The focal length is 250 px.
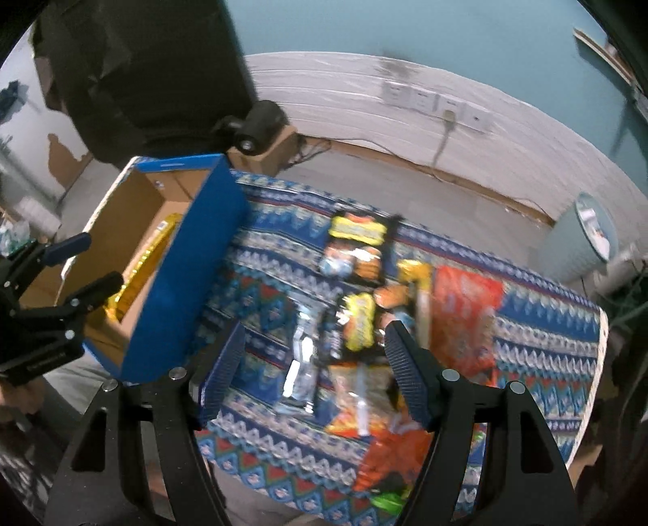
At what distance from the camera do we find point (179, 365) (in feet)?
0.911

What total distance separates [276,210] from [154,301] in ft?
0.714

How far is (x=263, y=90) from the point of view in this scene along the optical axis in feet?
2.582

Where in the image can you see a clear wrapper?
(302, 356)

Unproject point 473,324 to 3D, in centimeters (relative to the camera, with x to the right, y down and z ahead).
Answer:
(17.8, 6.9, 23.2)

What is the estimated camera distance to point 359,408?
0.216 metres

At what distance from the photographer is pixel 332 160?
35.67 inches

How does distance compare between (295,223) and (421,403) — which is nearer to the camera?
(421,403)

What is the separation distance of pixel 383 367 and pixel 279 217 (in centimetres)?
24.3

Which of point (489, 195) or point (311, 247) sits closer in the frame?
point (311, 247)

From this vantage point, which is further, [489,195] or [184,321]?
[489,195]

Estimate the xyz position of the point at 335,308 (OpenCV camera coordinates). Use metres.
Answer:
(0.025, 0.054, 0.287)

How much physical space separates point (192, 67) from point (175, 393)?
2.782ft

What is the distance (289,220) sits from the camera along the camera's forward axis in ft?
1.119

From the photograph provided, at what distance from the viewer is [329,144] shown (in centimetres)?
92.4

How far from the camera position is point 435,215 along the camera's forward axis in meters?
0.755

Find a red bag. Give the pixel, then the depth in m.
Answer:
[466,308], 0.239 m

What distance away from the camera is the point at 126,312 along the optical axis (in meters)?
0.333

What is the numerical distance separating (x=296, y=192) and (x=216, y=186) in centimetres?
12.2
